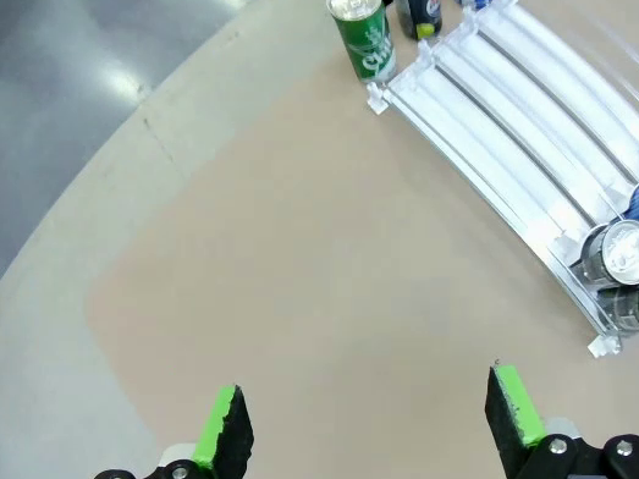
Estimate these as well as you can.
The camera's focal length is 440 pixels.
Find the real distance, not the image one, between the spot at x=199, y=161 and the rack @ x=516, y=111. Use inches.
approx. 53.5 inches
Please compare the spot at x=631, y=264 and the spot at x=474, y=1 and say which is nearer to the camera.
the spot at x=631, y=264
The rack @ x=516, y=111 — depth? Use inches.
approx. 17.7 inches
Depth to the spot at x=120, y=216, please. Use inches.
approx. 65.9 inches
The spot at x=413, y=469 is how far from the spot at x=152, y=376? Use inches.
approx. 13.6 inches
How far does the spot at x=413, y=469 lie from the point of view of this shot? Use inches.
approx. 16.8 inches
please estimate depth for the spot at x=199, y=161
Use inches.
approx. 63.8 inches
